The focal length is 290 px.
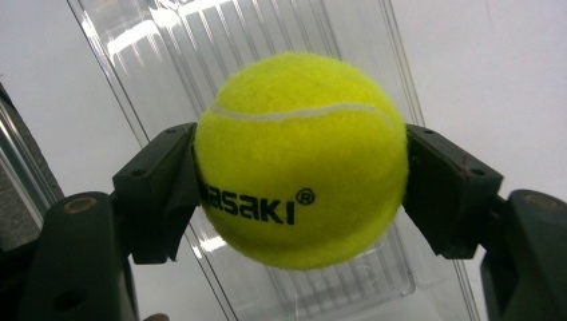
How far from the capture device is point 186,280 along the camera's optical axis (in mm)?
198

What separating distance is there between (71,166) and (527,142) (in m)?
0.29

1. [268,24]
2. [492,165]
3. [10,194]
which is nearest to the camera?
[268,24]

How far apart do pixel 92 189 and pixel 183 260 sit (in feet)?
0.24

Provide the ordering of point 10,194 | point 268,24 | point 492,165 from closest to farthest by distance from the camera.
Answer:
1. point 268,24
2. point 492,165
3. point 10,194

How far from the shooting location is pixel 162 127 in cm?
17.7

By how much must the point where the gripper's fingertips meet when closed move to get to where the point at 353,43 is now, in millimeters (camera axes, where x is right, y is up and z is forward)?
(36, 64, 61)

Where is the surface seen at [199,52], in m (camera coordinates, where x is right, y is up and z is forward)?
(-0.049, 0.063, 0.168)

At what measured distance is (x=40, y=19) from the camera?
163mm

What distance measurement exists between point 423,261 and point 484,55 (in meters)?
0.14

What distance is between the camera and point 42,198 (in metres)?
0.90

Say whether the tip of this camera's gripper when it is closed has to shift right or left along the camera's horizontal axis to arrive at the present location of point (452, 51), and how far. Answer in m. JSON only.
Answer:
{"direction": "right", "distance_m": 0.096}

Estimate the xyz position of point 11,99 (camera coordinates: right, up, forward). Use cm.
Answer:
(-16.2, 3.6, 17.2)

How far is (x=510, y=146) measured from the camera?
0.18 meters

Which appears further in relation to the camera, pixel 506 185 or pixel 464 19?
pixel 506 185

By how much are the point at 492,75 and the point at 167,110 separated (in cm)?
19.8

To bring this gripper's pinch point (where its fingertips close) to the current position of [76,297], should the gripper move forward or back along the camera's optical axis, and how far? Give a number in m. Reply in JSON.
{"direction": "back", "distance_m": 0.058}

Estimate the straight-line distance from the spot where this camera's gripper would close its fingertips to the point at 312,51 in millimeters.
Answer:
86

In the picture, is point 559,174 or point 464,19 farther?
point 559,174

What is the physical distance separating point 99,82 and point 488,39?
23.2 centimetres

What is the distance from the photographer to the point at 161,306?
0.663ft

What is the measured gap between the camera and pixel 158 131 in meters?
0.18

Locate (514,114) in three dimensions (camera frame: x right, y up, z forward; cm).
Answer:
(14.4, 2.9, 18.0)

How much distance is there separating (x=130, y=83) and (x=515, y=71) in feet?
0.76

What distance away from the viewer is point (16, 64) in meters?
0.17

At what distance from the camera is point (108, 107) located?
174 millimetres
